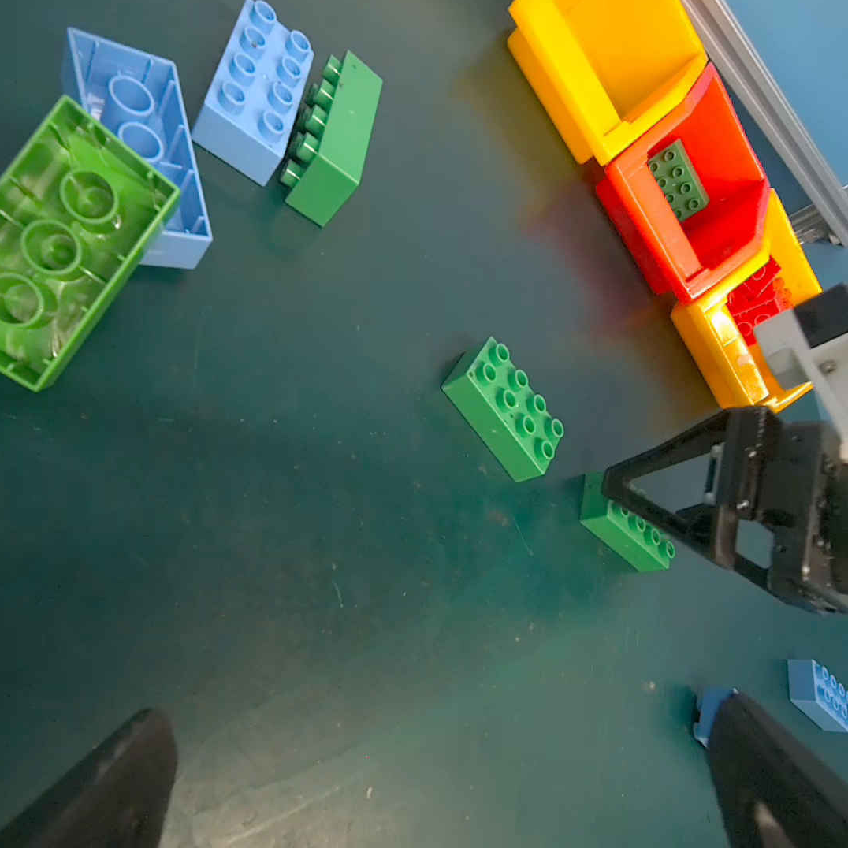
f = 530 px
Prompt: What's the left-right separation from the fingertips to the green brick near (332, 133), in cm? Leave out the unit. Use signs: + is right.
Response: -3.8

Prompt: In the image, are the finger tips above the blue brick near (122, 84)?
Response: No

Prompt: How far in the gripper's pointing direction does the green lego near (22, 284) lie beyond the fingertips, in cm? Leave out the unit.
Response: 7.8

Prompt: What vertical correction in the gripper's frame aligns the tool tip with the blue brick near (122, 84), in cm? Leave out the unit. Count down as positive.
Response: -10.2

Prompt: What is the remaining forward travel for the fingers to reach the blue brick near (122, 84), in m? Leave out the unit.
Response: 0.139

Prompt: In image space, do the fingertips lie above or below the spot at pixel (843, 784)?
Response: Above

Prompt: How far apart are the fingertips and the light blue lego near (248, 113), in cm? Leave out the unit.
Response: 20.6

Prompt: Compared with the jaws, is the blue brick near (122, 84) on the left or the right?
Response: left

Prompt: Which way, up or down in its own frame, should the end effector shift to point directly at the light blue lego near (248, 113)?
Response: up

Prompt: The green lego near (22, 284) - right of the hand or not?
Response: No

